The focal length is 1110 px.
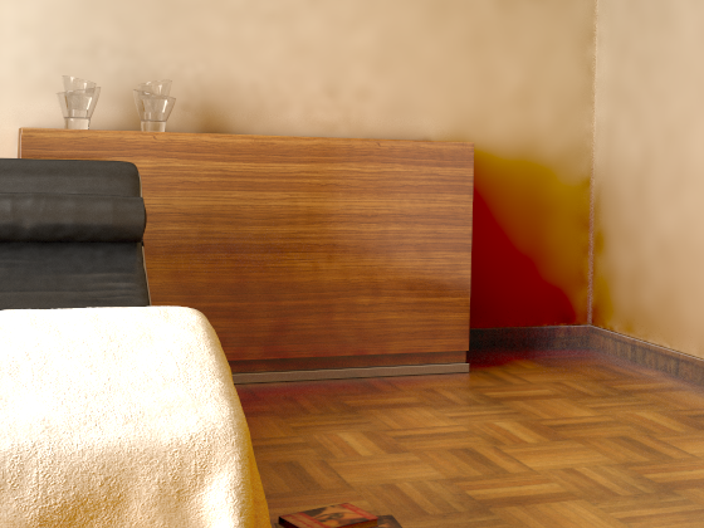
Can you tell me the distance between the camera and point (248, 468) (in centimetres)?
198

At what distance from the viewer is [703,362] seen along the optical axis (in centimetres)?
424

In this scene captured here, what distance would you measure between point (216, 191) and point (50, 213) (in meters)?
0.97

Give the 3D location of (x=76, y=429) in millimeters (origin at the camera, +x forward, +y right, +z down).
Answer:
(1945, -457, 269)

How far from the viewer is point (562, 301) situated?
500 centimetres

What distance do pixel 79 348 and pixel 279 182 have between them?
2.01m

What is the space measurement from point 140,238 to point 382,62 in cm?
175

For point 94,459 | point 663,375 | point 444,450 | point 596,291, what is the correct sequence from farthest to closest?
point 596,291 > point 663,375 > point 444,450 > point 94,459

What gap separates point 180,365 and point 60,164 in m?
1.42

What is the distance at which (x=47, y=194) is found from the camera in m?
3.17

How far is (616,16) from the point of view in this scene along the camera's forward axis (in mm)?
4749

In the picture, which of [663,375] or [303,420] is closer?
[303,420]

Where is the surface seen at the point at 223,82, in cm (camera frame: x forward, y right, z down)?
(443, -52, -73)

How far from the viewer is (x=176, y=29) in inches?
172

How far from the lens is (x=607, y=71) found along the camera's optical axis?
15.9 ft

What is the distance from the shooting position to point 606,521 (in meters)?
2.69

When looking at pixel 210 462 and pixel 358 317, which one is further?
pixel 358 317

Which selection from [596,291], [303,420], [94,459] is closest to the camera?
[94,459]

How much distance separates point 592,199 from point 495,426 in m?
1.75

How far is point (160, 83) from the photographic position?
4033 millimetres

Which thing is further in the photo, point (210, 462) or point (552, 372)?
point (552, 372)

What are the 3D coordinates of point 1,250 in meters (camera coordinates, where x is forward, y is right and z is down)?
(3.16, -0.96, -0.04)

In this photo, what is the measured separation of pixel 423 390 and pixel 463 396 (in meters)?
0.16
